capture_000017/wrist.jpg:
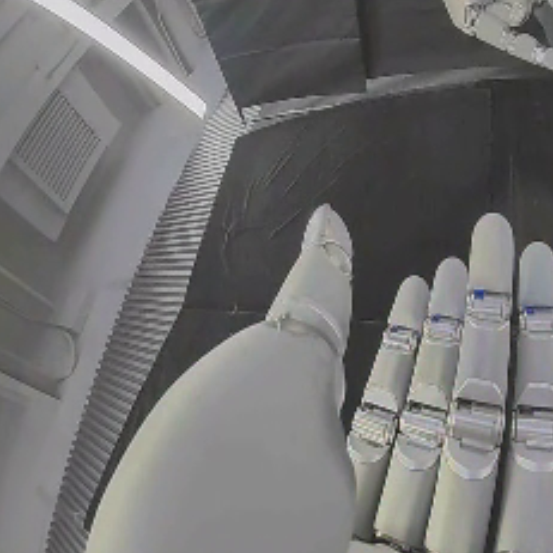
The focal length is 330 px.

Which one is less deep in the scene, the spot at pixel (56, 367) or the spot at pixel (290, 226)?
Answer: spot at pixel (290, 226)
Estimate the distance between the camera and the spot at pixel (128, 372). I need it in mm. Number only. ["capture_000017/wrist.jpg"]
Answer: 1266
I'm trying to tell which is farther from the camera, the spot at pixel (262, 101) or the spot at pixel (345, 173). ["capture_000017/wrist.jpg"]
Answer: spot at pixel (262, 101)
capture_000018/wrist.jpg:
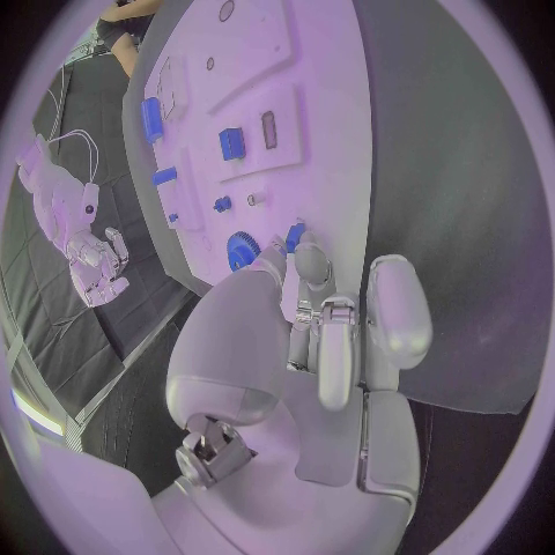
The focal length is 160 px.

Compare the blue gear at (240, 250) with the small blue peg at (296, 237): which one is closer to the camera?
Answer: small blue peg
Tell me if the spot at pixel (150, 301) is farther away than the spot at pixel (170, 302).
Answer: No.
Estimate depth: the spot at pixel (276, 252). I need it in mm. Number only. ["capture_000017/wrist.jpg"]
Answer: 1094
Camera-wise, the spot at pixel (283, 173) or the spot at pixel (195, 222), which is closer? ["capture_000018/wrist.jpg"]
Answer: spot at pixel (283, 173)
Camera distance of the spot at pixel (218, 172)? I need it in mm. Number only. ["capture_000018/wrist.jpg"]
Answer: 157
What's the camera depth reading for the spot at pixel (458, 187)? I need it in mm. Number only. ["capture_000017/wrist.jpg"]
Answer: 849
